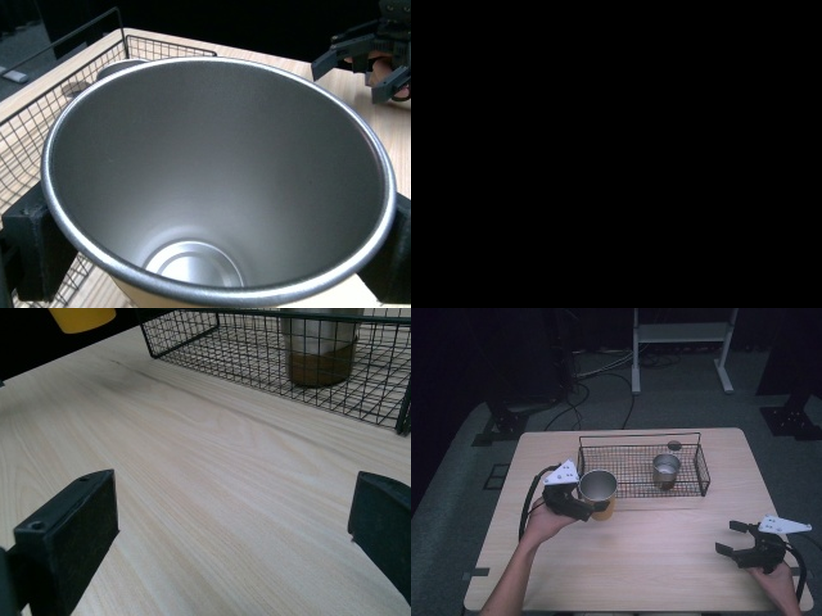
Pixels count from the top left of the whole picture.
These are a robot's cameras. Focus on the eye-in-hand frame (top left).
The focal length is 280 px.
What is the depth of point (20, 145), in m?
0.368
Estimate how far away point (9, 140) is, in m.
0.377
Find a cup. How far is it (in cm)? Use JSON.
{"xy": [213, 180], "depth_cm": 12.6}
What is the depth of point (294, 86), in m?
0.081
